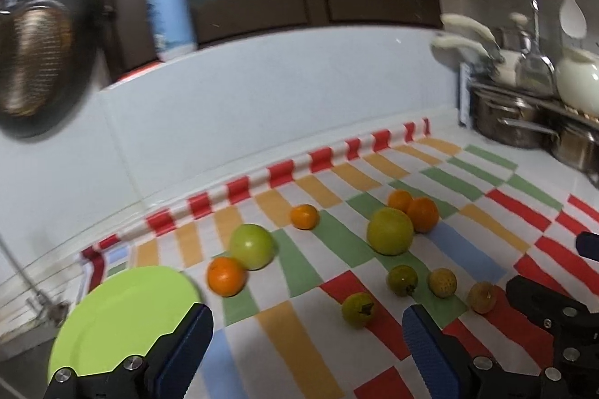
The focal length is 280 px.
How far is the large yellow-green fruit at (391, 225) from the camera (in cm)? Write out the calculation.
Actual size ≈ 4.8 cm
Opposite edges: (383, 254), (396, 209)
Apparent size = sqrt((396 - 383)^2 + (254 - 209)^2) = 47 px
Distance from the camera = focal length * actual size / apparent size = 280 * 4.8 / 47 = 28.6 cm
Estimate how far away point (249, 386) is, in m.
0.195
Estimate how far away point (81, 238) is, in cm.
34.6
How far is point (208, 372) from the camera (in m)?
0.207
